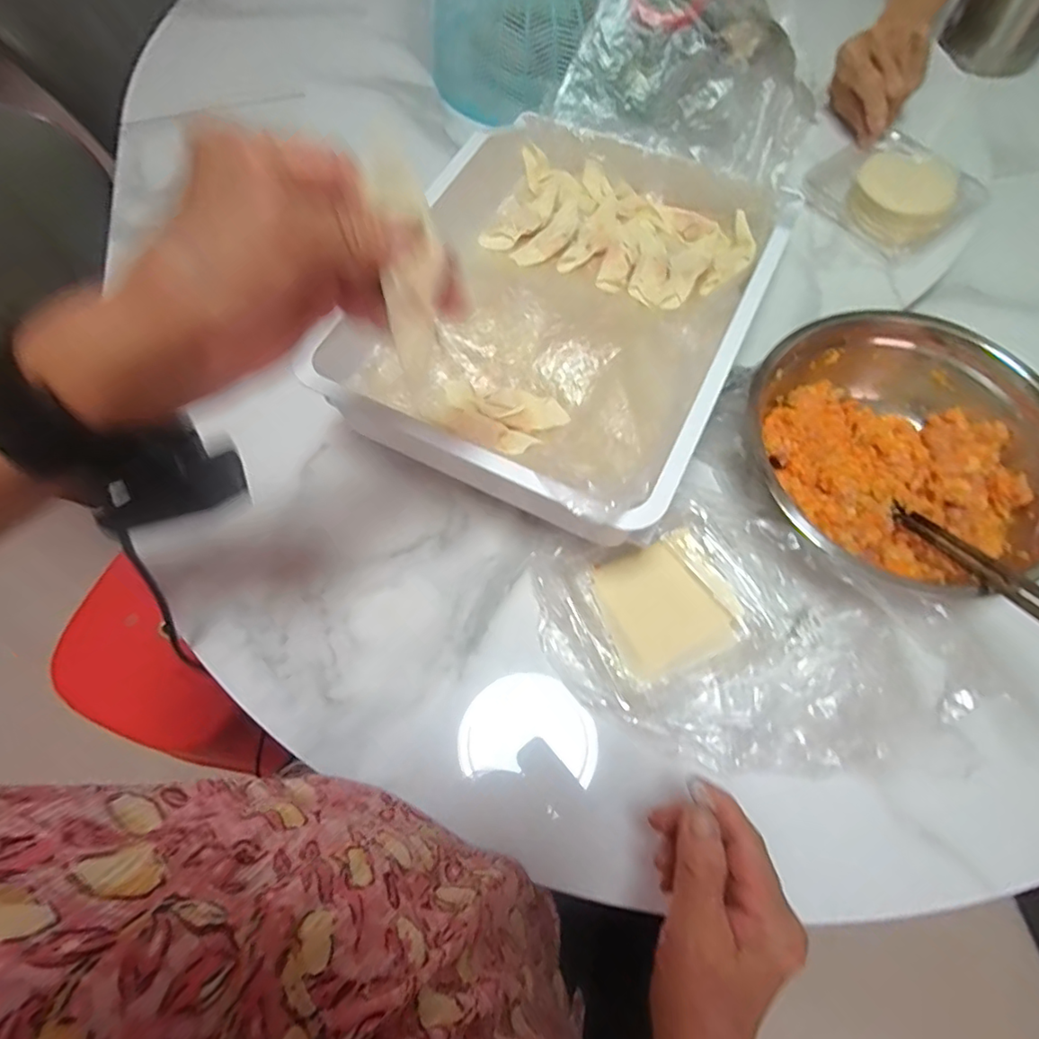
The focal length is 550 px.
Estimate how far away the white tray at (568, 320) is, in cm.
44.2
